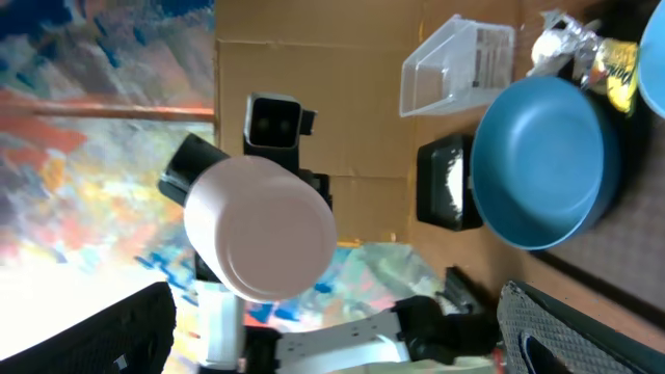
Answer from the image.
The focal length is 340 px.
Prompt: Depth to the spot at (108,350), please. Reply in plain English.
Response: In camera coordinates, the spot at (108,350) has a depth of 2.6 in.

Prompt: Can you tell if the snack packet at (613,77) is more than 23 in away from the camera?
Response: No.

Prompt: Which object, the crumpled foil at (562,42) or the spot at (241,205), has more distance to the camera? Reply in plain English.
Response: For the crumpled foil at (562,42) versus the spot at (241,205), the deeper object is the crumpled foil at (562,42).

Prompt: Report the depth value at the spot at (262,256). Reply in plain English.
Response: The camera depth at the spot at (262,256) is 5.9 in.

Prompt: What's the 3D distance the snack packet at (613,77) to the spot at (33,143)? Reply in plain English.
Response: Taking depth into account, the snack packet at (613,77) and the spot at (33,143) are 53.4 in apart.

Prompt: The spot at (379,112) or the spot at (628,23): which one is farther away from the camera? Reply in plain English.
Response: Of the pair the spot at (379,112) and the spot at (628,23), the one farther out is the spot at (379,112).

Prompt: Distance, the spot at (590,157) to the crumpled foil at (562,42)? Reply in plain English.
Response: Measured in 3D, the distance from the spot at (590,157) to the crumpled foil at (562,42) is 5.3 in.

